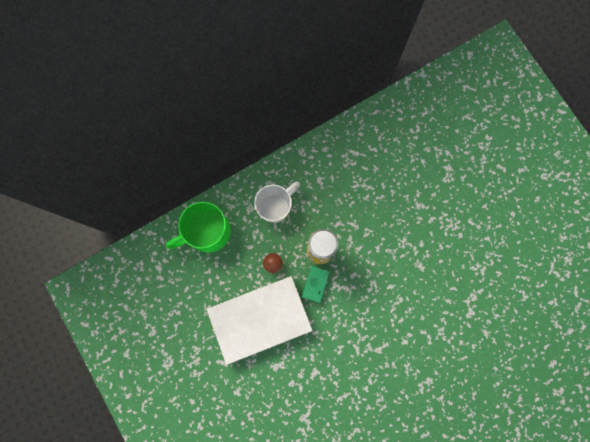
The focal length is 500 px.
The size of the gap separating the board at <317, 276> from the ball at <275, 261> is 55 mm.
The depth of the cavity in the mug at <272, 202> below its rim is 57 mm.
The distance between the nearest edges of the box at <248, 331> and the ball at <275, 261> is 18 mm.
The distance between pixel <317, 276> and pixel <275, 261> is 90 mm.
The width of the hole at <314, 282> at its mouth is 19 mm.
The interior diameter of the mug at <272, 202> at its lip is 68 mm.
